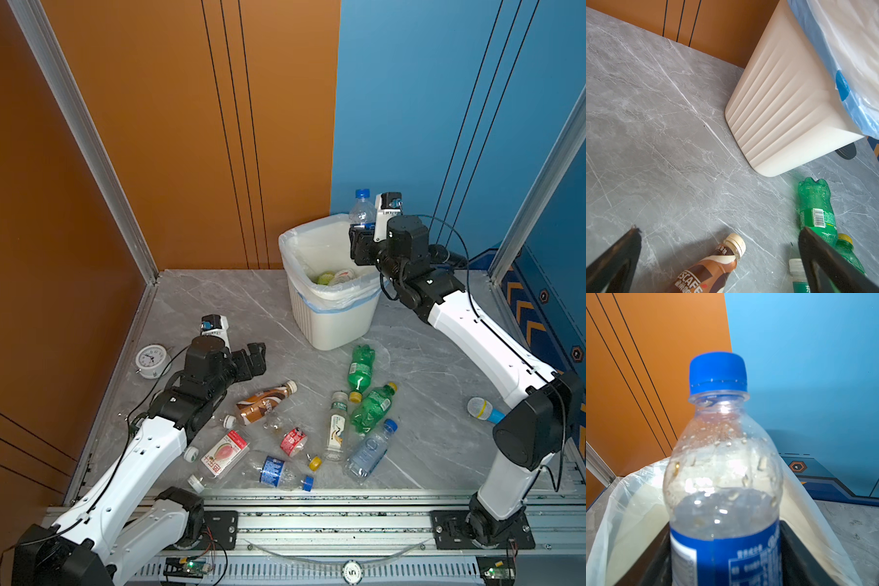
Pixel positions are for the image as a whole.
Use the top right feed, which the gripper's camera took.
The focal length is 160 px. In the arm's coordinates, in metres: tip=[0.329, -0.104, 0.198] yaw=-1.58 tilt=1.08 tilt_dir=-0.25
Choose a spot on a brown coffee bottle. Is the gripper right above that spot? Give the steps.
Brown coffee bottle: pixel (710, 269)
Spot straight below the gripper: (666, 248)
Gap right in the image ~ 0.051 m
Gap up in the image ~ -0.022 m
Image right, in the arm's axes = (cos(yaw), sin(yaw)) = (cos(-1.58), sin(-1.58)) = (-0.009, -1.000)
Image up, in the arm's axes = (-sin(yaw), cos(yaw)) = (1.000, -0.009)
Move = gap right * image right + gap up * image up = 0.051 * (-0.009, -1.000) + (-0.022) * (1.000, -0.009) = (-0.022, -0.051) m
New position = tip + move = (0.329, -0.104) + (-0.022, -0.051) = (0.307, -0.155) m
Distance to move = sqrt((-0.022)**2 + (-0.051)**2) = 0.056 m
Lined up (within 0.02 m)? 0.056 >= 0.02, so no
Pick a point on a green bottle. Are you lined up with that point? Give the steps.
Green bottle: pixel (814, 202)
Spot straight below the gripper: (666, 248)
Gap right in the image ~ 0.264 m
Gap up in the image ~ 0.072 m
Image right, in the arm's axes = (cos(yaw), sin(yaw)) = (cos(-1.58), sin(-1.58)) = (-0.009, -1.000)
Image up, in the arm's axes = (-sin(yaw), cos(yaw)) = (1.000, -0.009)
Move = gap right * image right + gap up * image up = 0.264 * (-0.009, -1.000) + 0.072 * (1.000, -0.009) = (0.070, -0.265) m
New position = tip + move = (0.329, -0.104) + (0.070, -0.265) = (0.399, -0.369) m
Distance to move = sqrt(0.070**2 + (-0.265)**2) = 0.274 m
Lined up (within 0.02 m)? 0.274 >= 0.02, so no
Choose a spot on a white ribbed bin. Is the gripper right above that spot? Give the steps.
White ribbed bin: pixel (784, 109)
Spot straight below the gripper: (666, 248)
Gap right in the image ~ 0.120 m
Gap up in the image ~ 0.165 m
Image right, in the arm's axes = (cos(yaw), sin(yaw)) = (cos(-1.58), sin(-1.58)) = (-0.009, -1.000)
Image up, in the arm's axes = (-sin(yaw), cos(yaw)) = (1.000, -0.009)
Move = gap right * image right + gap up * image up = 0.120 * (-0.009, -1.000) + 0.165 * (1.000, -0.009) = (0.164, -0.121) m
New position = tip + move = (0.329, -0.104) + (0.164, -0.121) = (0.493, -0.225) m
Distance to move = sqrt(0.164**2 + (-0.121)**2) = 0.204 m
Lined up (within 0.02 m)? 0.204 >= 0.02, so no
